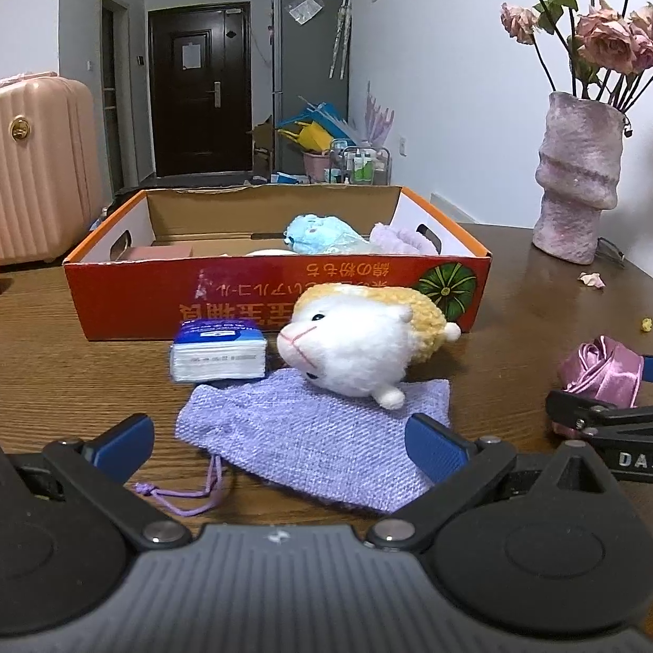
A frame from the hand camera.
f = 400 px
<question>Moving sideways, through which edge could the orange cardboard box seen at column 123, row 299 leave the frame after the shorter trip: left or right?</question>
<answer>Left.</answer>
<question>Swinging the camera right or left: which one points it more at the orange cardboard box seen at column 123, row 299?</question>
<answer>Left.</answer>
